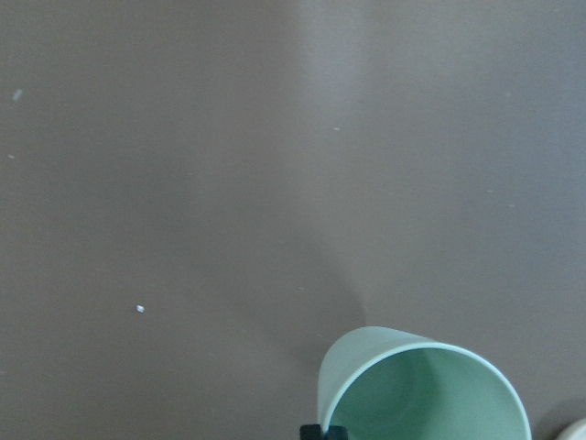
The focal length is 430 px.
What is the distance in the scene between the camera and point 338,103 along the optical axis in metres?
0.282

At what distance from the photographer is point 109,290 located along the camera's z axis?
25.5cm

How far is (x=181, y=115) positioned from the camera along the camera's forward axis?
0.266 meters

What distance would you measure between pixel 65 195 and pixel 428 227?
0.231 m

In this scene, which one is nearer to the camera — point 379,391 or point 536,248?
point 379,391

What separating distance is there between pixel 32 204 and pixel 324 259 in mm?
180

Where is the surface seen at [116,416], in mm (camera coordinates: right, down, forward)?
(-106, 116, 254)

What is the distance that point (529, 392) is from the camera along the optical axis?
29.7cm

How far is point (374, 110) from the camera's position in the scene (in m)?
0.285

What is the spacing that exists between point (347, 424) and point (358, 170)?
158 mm

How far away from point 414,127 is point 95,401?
0.870 feet

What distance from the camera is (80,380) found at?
251 millimetres

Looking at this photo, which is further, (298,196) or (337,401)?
(298,196)

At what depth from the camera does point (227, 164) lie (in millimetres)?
269

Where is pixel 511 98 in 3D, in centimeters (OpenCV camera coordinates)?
(15.4, -8.8, 30.1)

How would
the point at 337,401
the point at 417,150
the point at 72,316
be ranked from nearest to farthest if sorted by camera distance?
the point at 337,401, the point at 72,316, the point at 417,150

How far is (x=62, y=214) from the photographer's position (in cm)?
25.3

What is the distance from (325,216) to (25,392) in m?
0.207

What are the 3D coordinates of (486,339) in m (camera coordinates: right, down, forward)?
(0.133, 0.081, 0.293)

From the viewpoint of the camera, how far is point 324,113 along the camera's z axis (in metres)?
0.280

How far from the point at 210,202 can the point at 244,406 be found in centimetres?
12.9

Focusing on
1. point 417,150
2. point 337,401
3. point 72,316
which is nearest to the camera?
point 337,401

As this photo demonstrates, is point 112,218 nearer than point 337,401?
No
